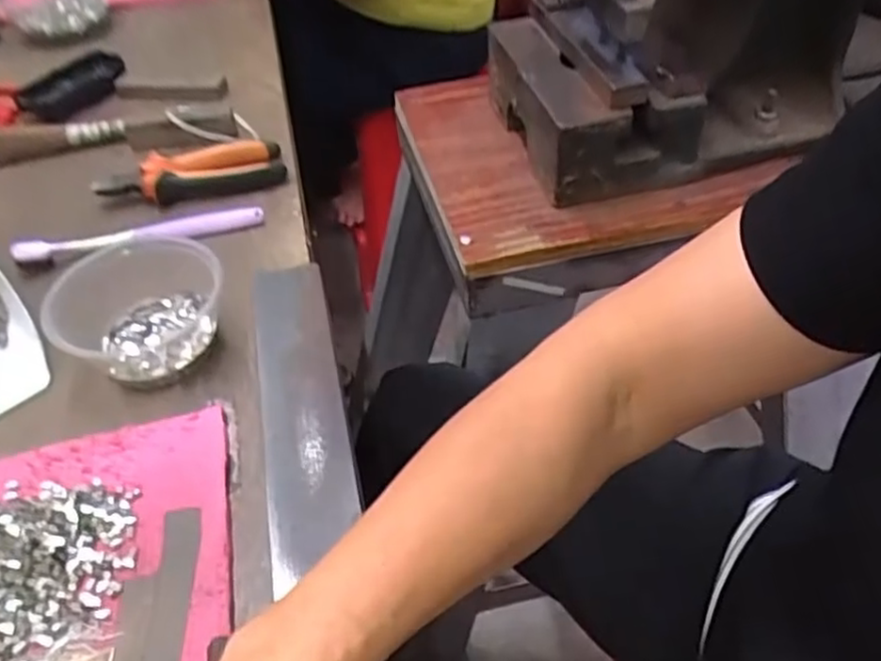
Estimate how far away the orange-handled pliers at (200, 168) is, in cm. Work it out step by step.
Edges: (91, 188), (282, 162)
Real size parallel to the image plane ~ 16.0 cm
Apparent size = sqrt((282 - 91)**2 + (188 - 162)**2) = 193 px
Focal length ~ 710 px
Distance from the camera = focal length * real size / apparent size = 710 * 16.0 / 193 = 58.9 cm
